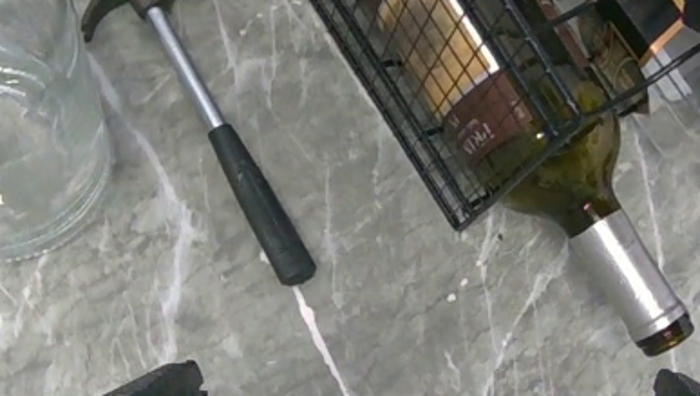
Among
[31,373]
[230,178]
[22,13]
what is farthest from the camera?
[230,178]

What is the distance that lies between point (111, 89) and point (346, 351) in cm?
16.4

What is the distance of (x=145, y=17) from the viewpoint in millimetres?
394

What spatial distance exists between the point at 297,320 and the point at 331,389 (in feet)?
0.119

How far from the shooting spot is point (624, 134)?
17.27 inches

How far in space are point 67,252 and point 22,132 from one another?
10.0 cm

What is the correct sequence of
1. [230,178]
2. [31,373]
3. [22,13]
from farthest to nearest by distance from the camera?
[230,178] > [31,373] > [22,13]

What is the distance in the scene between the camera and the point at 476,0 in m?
0.350

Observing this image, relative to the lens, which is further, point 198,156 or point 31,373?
point 198,156

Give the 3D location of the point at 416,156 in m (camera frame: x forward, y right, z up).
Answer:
(0.406, 0.036, 0.021)

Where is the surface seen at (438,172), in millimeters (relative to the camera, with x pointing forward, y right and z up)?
(404, 47, 12)

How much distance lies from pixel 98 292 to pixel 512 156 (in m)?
0.193

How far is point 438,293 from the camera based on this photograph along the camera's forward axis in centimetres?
38.8

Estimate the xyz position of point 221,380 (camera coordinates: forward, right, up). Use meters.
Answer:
(0.356, -0.057, -0.083)

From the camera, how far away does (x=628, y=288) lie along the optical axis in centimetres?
34.6

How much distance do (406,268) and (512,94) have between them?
103mm

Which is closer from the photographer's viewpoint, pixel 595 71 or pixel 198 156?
pixel 595 71

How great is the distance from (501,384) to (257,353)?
4.76 inches

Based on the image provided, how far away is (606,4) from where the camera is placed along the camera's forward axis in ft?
1.266

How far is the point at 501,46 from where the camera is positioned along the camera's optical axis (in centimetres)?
34.5

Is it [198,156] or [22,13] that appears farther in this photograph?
[198,156]

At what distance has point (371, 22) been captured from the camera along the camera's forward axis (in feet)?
1.287

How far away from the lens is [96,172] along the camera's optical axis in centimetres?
34.8
